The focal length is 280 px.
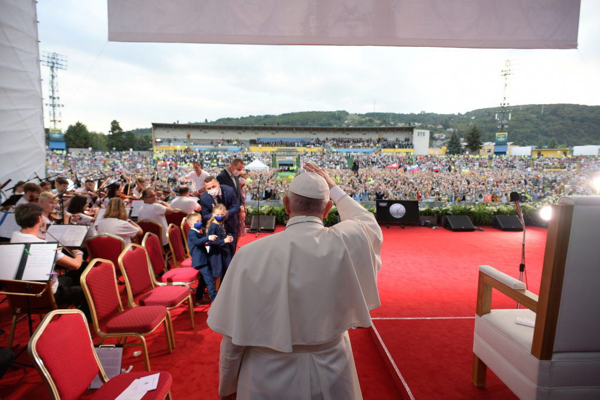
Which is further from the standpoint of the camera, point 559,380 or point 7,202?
point 7,202

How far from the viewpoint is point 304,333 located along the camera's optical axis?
1.13 m

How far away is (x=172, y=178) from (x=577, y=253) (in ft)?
59.5

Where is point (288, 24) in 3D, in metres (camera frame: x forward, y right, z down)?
(1.45, -0.06, -0.89)

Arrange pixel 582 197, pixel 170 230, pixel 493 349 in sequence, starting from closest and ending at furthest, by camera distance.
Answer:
pixel 582 197 → pixel 493 349 → pixel 170 230

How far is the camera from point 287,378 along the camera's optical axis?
1.16m

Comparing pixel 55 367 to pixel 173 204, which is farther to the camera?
pixel 173 204

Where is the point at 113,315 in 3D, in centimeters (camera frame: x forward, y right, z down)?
(313, -206, 128)

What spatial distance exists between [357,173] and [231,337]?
1845 cm

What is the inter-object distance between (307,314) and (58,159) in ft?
82.1

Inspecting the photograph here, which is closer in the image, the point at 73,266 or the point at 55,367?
the point at 55,367

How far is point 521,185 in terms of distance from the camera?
47.9ft

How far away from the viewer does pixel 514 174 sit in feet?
56.7

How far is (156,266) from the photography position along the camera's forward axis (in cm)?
388

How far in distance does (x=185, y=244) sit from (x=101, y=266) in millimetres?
2902

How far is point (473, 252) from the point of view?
7.00m

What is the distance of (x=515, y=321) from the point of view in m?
1.97

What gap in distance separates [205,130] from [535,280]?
140ft

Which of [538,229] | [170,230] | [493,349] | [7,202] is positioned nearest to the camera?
[493,349]

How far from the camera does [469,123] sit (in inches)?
912

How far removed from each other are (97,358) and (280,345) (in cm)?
156

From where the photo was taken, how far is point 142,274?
130 inches

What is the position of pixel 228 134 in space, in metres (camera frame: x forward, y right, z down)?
(40.91, -10.33, -9.36)
